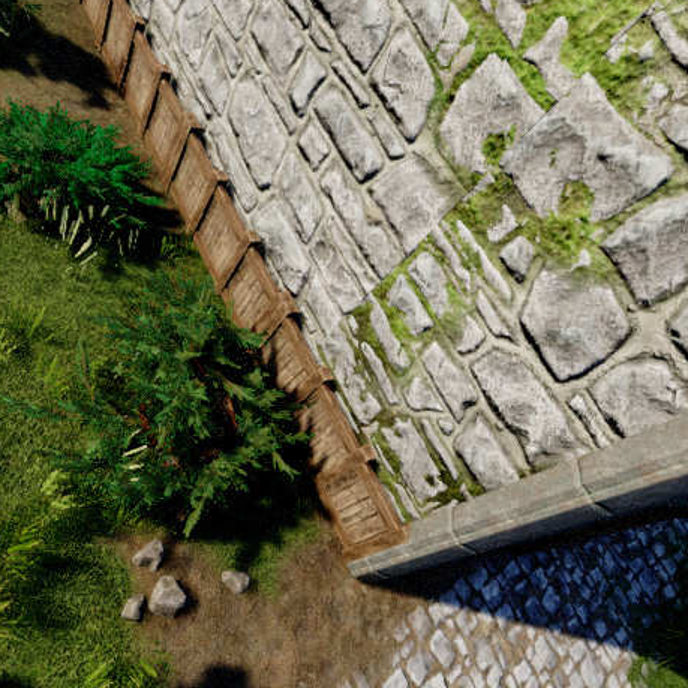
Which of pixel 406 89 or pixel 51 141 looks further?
pixel 51 141

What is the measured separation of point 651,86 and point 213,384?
4116mm

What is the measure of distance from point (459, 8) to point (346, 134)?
1.41 meters

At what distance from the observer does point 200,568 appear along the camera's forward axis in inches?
183

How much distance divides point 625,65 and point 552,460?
281 cm

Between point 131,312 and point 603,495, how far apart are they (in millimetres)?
5262

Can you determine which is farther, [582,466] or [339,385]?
[339,385]

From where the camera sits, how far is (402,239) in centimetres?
470

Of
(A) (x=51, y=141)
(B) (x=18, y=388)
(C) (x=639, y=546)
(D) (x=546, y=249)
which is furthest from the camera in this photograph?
(C) (x=639, y=546)

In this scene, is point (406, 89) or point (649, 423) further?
point (406, 89)

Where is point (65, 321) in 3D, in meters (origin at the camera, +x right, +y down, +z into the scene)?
(-3.15, -0.24, 5.27)

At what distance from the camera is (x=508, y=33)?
3.79 meters

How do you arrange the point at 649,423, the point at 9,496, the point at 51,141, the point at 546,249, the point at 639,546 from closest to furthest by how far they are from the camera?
the point at 649,423 < the point at 546,249 < the point at 9,496 < the point at 51,141 < the point at 639,546

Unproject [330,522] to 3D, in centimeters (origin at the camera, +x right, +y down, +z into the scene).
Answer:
(-18, 222, 580)

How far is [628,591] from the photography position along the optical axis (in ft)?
27.6

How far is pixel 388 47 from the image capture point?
452cm

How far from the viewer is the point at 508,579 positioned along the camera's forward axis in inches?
275

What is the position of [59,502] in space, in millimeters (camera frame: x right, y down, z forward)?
(-2677, 1497, 4273)

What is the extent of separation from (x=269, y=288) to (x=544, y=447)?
11.7 feet

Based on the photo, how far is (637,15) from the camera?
3.24 meters

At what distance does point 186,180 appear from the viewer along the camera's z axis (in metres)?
6.94

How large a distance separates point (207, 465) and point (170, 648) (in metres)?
1.68

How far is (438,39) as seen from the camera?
418cm
